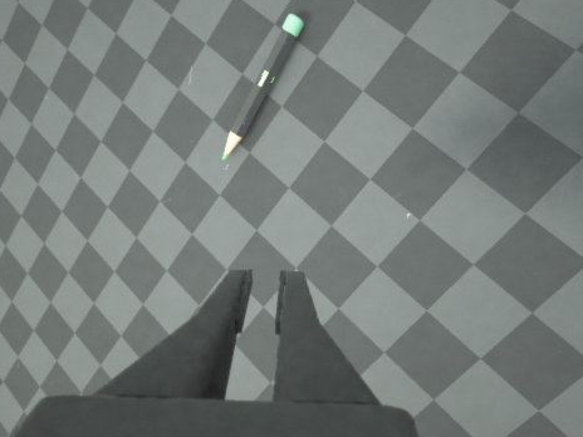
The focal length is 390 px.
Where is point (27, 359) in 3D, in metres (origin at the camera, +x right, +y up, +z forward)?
(-0.250, -0.134, 0.365)

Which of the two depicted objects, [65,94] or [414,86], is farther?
[65,94]

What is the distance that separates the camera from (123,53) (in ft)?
0.978

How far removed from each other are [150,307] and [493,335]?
0.241 meters

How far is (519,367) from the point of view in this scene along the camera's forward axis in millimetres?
211

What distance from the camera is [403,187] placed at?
0.746 feet

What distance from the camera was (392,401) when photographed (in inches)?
9.39

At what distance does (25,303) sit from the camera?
1.182 ft

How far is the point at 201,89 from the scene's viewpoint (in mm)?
274

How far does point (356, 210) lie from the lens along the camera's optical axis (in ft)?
0.784

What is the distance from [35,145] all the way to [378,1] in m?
0.308

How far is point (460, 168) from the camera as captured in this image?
8.48 inches

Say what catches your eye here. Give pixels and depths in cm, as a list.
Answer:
- pencil (264, 80): 24.5 cm

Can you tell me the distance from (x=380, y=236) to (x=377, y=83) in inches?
3.61

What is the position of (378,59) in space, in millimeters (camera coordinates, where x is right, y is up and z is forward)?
(52, 94, 228)

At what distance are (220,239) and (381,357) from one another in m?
0.133

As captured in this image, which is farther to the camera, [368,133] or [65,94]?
[65,94]
